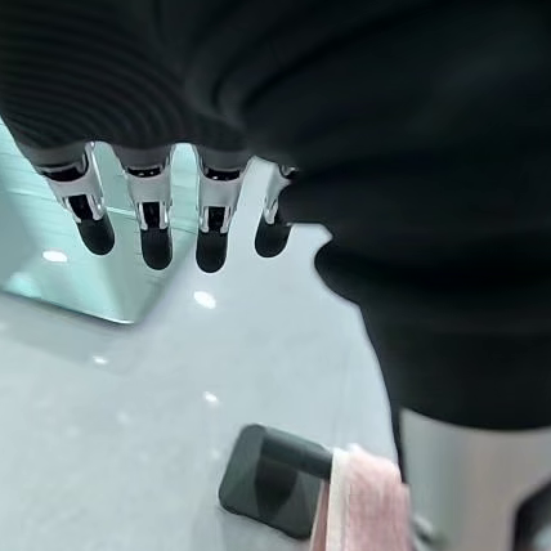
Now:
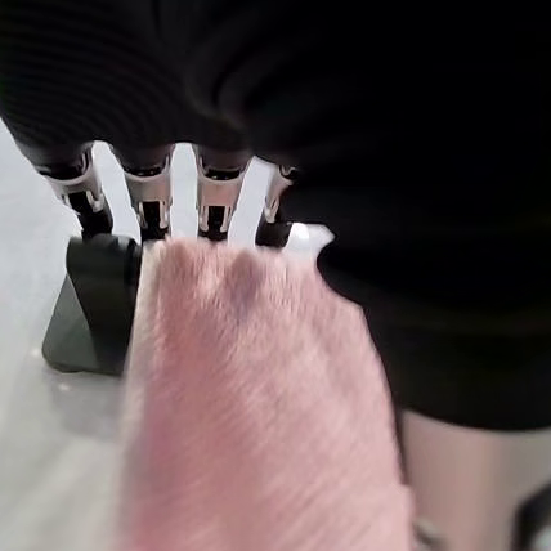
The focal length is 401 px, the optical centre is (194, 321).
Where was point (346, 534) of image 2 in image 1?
out of view
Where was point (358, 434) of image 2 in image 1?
out of view
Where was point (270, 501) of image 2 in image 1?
out of view
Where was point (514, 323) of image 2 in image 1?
on the gripper
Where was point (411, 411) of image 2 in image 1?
on the gripper
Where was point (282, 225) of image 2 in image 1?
on the gripper
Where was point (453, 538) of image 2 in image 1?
on the gripper
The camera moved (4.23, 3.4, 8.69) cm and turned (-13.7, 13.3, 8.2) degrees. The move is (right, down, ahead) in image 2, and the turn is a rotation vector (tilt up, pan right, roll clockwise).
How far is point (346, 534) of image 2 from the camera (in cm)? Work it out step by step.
Same point in image 1: out of view, so can't triangulate
Depth ≈ 15.1 cm
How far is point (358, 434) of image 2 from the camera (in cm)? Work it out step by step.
Same point in image 1: out of view, so can't triangulate
Depth ≈ 16.7 cm
